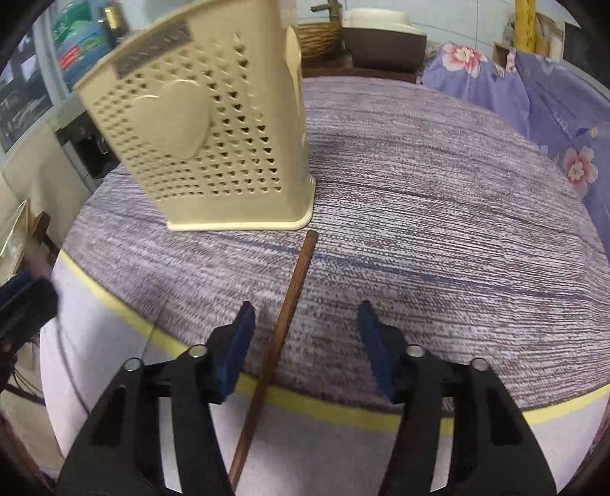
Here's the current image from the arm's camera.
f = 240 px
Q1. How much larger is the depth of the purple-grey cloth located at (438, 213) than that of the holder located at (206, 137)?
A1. 5.2 centimeters behind.

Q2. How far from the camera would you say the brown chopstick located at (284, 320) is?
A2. Its depth is about 12.5 centimeters.

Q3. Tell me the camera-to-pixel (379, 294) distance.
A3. Looks like 13.2 centimeters.

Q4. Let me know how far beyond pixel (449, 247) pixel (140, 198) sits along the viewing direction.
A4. Depth difference is 8.5 centimeters.

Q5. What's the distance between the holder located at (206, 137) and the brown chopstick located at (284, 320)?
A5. Just about 11.0 centimeters.

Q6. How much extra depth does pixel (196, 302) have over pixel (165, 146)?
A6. 3.0 centimeters.

